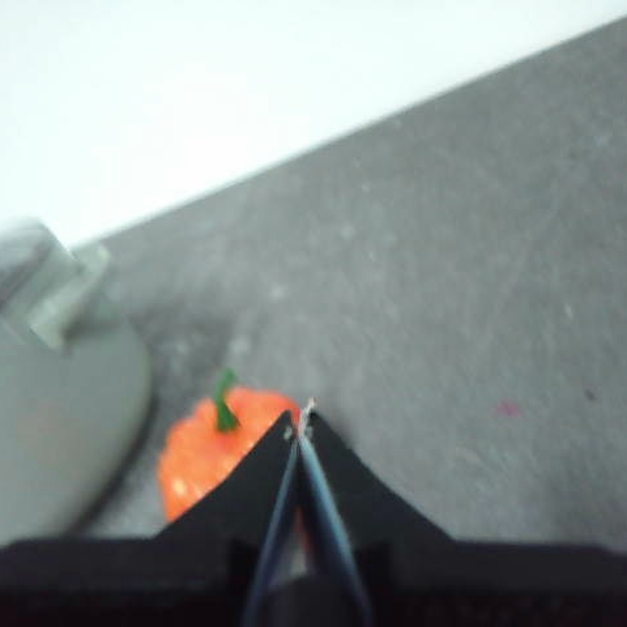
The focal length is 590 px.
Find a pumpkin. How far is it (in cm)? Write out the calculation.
Pixel: (213, 451)
Opposite edges: (158, 484), (274, 390)
Span in the image = √((274 − 158)² + (484 − 390)²) = 149 px
Physical span ≈ 7.2 cm
Distance = focal length × physical span / span in the image = 590 × 7.2 / 149 = 28.5 cm
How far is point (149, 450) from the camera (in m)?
0.393
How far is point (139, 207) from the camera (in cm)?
84.8
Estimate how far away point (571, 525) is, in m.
0.230
